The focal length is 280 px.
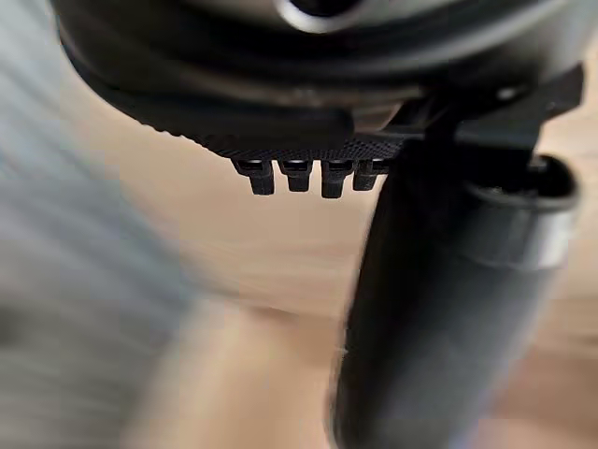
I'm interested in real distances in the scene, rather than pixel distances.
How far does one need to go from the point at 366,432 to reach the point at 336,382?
0.014 meters

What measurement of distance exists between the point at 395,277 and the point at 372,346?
0.060ft

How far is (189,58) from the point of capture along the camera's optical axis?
43 mm

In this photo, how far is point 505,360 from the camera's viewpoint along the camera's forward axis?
0.165 feet

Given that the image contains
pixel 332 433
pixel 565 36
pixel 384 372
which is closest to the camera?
pixel 565 36

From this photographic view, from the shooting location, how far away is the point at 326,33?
0.039m

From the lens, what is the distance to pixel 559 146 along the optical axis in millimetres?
178

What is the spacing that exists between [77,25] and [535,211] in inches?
2.88

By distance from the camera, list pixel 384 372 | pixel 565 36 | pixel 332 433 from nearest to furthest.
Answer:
pixel 565 36
pixel 384 372
pixel 332 433

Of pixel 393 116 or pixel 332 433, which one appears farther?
pixel 332 433

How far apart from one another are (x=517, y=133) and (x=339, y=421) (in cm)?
7.9

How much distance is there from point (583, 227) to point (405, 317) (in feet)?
0.760

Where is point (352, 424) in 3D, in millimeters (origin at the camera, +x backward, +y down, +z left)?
(-71, 48, -11)

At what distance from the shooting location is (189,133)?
0.201ft

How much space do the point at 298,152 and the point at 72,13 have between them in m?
0.049

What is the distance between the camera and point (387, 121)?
0.175 feet

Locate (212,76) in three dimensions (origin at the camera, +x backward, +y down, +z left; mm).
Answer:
(-45, -26, 16)

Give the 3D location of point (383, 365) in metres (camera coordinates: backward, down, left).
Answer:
(-0.059, 0.027, -0.015)

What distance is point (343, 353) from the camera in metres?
0.075

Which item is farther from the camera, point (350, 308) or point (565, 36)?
point (350, 308)

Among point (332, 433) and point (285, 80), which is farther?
point (332, 433)

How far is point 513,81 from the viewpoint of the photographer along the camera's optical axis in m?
0.044

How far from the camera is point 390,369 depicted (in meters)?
0.058
